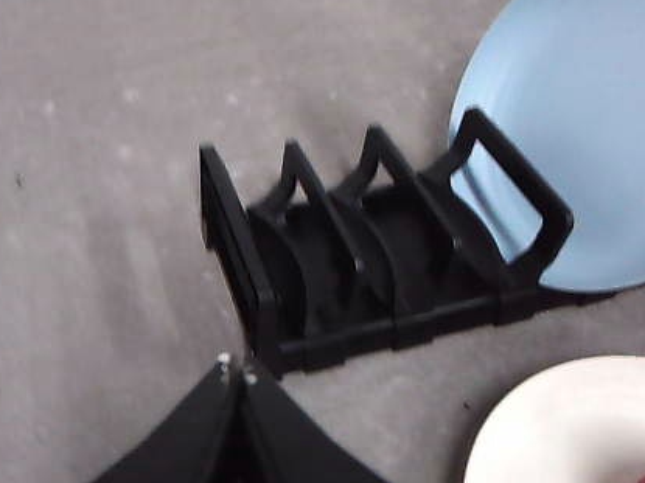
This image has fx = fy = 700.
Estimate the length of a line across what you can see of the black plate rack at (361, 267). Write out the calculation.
Actual size ≈ 18.7 cm
Edge pixels: (222, 267), (548, 188)
Apparent size = √((548 - 222)² + (267 - 188)²) = 335 px
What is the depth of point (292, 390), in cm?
38.7
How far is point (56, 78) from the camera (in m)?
0.60
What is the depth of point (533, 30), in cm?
45.2
